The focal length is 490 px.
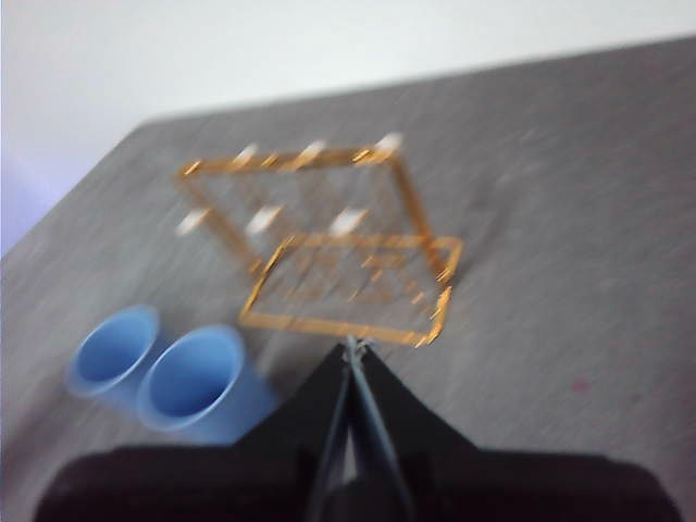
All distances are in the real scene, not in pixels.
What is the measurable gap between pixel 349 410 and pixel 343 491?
0.019 meters

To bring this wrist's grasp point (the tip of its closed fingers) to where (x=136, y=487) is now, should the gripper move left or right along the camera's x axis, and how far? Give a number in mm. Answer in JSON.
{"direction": "left", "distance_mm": 23}

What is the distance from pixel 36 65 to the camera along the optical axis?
1.019 m

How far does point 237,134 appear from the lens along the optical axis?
86.6 cm

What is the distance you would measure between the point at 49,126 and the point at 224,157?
63.7cm

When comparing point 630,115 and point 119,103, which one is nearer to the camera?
point 630,115

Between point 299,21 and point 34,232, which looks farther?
point 34,232

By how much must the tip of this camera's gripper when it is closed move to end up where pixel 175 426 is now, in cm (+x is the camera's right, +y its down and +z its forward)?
(-12.8, 9.2, 21.4)

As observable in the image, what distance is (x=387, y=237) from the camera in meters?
0.552

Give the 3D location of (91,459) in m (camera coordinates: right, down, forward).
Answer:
(-0.030, 0.022, 0.055)

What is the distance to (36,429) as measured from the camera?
537 millimetres

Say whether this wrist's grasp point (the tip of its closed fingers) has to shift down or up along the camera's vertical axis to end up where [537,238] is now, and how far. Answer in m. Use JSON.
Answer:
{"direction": "up", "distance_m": 0.046}

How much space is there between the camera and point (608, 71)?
24.43 inches

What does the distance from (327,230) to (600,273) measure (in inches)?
12.04

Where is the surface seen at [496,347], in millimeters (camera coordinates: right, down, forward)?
(118, 75, 416)

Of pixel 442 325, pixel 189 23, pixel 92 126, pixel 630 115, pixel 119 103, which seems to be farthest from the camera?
pixel 92 126

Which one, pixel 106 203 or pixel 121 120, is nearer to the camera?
pixel 106 203

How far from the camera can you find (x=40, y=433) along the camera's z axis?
1.742ft

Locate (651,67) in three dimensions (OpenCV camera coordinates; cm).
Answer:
(35.7, -23.2, 59.5)

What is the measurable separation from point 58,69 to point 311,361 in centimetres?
92.6

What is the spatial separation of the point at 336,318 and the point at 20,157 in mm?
1250

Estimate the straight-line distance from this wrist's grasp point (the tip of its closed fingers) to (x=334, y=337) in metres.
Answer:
0.354

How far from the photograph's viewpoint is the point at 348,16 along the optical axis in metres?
0.751

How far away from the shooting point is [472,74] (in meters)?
0.733

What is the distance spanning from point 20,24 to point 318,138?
0.672 meters

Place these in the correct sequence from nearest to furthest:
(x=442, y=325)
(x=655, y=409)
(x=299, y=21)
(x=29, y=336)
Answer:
(x=655, y=409) → (x=442, y=325) → (x=29, y=336) → (x=299, y=21)

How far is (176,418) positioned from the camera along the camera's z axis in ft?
1.262
